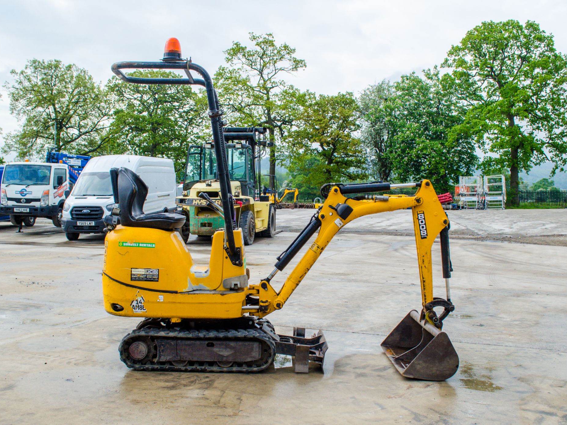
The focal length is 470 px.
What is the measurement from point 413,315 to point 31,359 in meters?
3.73

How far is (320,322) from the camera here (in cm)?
567

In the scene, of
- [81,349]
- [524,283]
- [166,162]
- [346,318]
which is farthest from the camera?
[166,162]

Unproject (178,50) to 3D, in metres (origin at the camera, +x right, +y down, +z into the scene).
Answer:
(-0.84, -1.29, 3.76)

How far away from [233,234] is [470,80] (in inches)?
1450

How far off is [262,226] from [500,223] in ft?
37.1

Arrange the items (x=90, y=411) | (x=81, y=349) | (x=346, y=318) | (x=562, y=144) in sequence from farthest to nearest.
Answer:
(x=562, y=144) → (x=346, y=318) → (x=81, y=349) → (x=90, y=411)

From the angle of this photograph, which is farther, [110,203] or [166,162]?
[166,162]

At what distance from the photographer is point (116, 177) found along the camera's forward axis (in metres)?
4.37

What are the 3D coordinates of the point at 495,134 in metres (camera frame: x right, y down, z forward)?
(15.35, -5.70, 34.10)

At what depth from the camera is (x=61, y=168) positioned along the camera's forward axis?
58.4ft

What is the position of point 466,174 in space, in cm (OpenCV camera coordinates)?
(1518, -318, 3897)

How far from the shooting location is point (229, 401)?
3.55m

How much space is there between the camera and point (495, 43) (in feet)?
111

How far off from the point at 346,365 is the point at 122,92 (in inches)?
1602

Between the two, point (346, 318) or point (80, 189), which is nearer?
point (346, 318)

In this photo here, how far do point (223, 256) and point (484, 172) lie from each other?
37.4 m

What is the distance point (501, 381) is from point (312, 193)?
42.4 metres

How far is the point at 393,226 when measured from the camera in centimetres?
1975

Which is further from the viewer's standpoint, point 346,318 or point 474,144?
point 474,144

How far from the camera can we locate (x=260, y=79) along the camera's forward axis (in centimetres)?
3928

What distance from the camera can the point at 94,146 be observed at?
41.3m

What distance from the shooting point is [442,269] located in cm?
447
